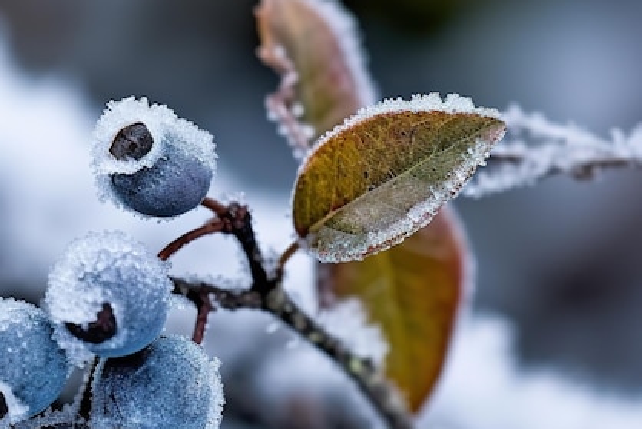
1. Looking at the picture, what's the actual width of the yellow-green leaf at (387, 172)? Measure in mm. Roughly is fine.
10 millimetres
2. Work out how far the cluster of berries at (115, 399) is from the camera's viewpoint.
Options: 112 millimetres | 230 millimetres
112 millimetres
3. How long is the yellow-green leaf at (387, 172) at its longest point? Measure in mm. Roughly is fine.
17 millimetres
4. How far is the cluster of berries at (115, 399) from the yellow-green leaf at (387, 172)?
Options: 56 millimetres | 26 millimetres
26 millimetres
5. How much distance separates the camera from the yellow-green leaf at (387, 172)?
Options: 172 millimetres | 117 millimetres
117 millimetres
